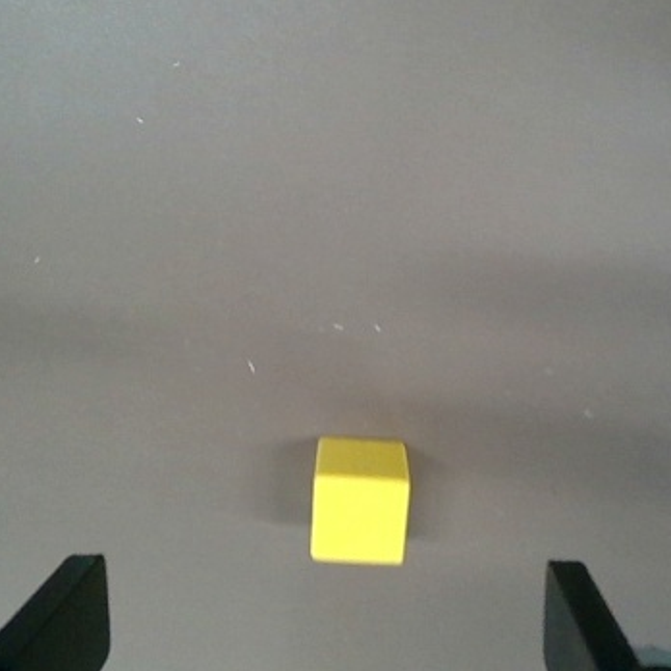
Is the yellow block within 1 in of the gripper's line of approach? Return a boolean.
false
Forward gap along the gripper's pointing direction between gripper tips and the yellow block? Report lengths in inches. Roughly is fine.
8 in
